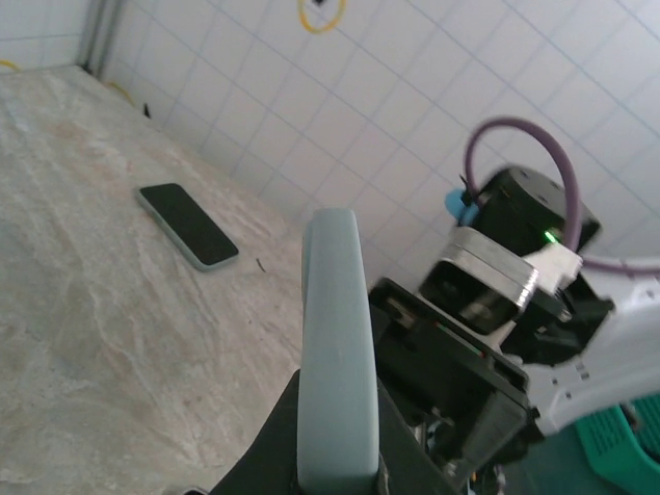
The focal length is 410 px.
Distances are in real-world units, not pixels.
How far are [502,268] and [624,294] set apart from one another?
210 millimetres

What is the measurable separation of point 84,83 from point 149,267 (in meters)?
0.370

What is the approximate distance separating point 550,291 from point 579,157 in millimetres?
549

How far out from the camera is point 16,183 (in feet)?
1.457

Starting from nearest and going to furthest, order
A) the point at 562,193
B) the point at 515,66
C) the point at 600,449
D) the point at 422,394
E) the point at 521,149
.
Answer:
the point at 422,394
the point at 562,193
the point at 515,66
the point at 521,149
the point at 600,449

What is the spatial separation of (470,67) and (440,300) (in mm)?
508

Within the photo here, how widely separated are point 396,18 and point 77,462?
637mm

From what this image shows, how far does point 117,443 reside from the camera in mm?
334

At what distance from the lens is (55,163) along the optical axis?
494 mm

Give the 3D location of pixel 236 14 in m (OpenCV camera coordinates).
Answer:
(-0.145, -0.361, 0.628)

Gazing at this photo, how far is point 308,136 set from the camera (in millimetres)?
697

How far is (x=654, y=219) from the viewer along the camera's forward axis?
0.646m

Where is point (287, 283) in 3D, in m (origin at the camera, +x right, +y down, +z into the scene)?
(-0.062, 0.052, 0.593)

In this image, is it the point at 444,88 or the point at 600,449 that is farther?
the point at 600,449

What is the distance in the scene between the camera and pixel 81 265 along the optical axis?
42.3cm

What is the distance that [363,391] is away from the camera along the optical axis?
0.060m

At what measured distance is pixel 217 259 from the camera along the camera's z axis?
0.527 m

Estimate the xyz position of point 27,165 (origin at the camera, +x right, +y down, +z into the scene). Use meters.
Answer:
(-0.353, -0.095, 0.469)

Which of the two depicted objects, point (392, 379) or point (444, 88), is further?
point (444, 88)

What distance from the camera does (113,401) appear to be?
13.92 inches

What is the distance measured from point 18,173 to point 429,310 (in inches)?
18.98

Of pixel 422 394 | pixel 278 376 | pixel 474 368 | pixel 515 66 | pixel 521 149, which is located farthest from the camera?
pixel 521 149

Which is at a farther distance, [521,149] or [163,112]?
[163,112]
